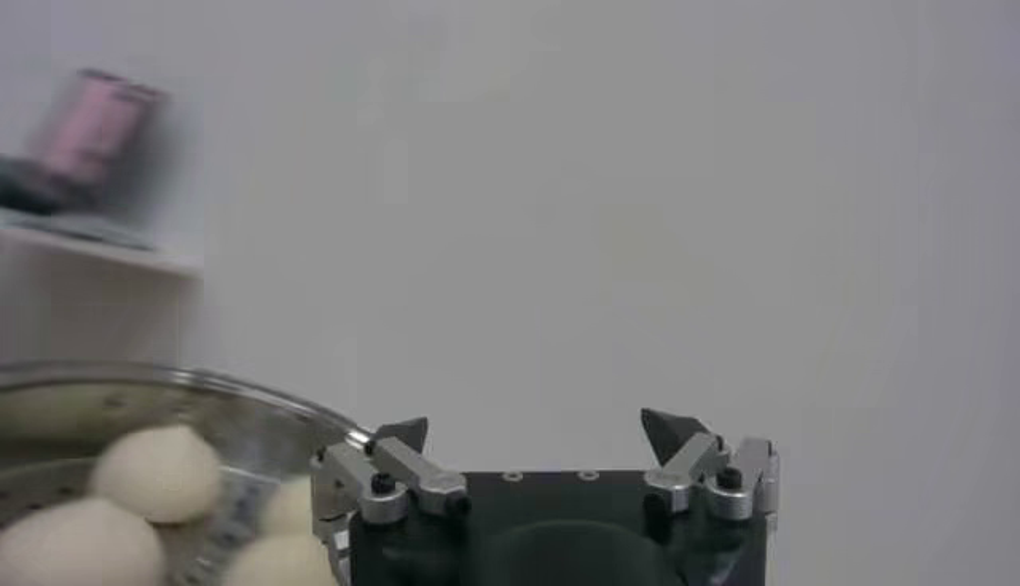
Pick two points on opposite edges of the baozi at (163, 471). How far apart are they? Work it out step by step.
Actual size ≈ 7.6 cm
Edges: (112, 446), (218, 498)
Size in the image = √((218 - 112)² + (498 - 446)²) = 118 px
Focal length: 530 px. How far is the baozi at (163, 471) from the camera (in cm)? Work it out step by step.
Distance = focal length · actual size / size in the image = 530 · 7.6 / 118 = 34.1 cm
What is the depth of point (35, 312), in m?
1.102
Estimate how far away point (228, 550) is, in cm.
35.2
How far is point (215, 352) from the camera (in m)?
0.839
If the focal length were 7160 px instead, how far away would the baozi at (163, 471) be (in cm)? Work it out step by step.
Distance = focal length · actual size / size in the image = 7160 · 7.6 / 118 = 461.2 cm
